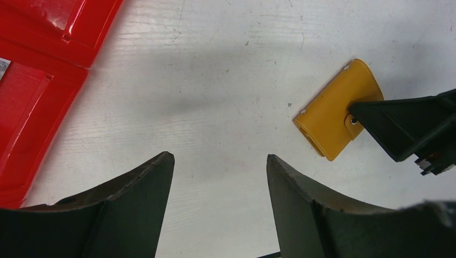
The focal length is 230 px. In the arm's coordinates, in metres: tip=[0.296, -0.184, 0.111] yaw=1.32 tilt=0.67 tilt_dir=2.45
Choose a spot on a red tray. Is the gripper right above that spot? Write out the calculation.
Red tray: pixel (52, 29)
Spot straight below the gripper: (191, 121)
Gap right in the image ≈ -0.095 m
Gap up in the image ≈ 0.079 m
Image right, in the arm's axes = (cos(yaw), sin(yaw)) = (cos(1.32), sin(1.32)) = (0.248, 0.969)
Image up, in the arm's axes = (-sin(yaw), cos(yaw)) = (-0.969, 0.248)
Move = gap right × image right + gap up × image up = -0.095 × (0.248, 0.969) + 0.079 × (-0.969, 0.248) = (-0.100, -0.072) m
New position = tip + move = (0.296, -0.184) + (-0.100, -0.072) = (0.196, -0.256) m
Distance to move = √((-0.100)² + (-0.072)²) = 0.123 m
Lined up (within 0.02 m)? 0.123 ≥ 0.02, so no
